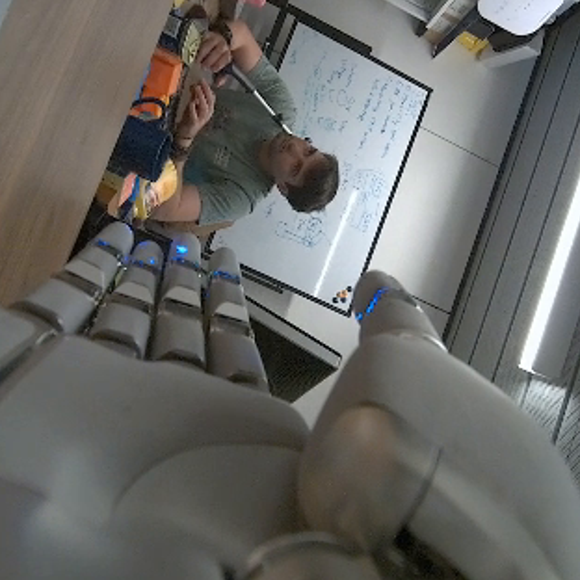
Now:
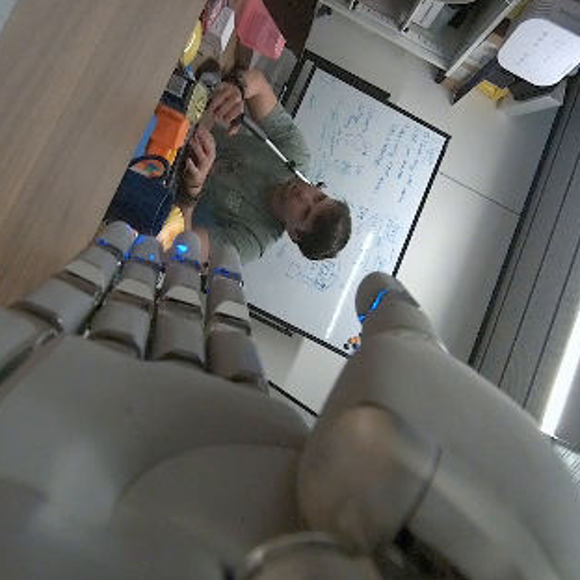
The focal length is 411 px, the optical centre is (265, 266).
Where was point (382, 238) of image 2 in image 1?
[367, 194]
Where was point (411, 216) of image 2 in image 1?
[395, 171]
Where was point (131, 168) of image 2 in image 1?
[129, 113]
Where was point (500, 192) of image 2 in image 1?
[481, 145]
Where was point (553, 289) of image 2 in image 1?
[530, 236]
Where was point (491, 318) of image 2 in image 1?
[472, 268]
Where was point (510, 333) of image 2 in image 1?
[490, 281]
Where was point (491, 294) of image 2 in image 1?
[472, 245]
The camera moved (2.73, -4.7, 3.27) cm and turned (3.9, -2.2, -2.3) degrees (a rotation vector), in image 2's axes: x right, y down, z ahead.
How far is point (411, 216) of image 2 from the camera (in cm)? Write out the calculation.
Same point in image 1: (395, 171)
Lens distortion: small, but non-square pixels can throw off triangulation
Estimated depth ≈ 205.8 cm
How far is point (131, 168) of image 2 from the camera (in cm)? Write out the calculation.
Same point in image 1: (129, 113)
Lens distortion: small, but non-square pixels can throw off triangulation
Estimated depth ≈ 64.9 cm
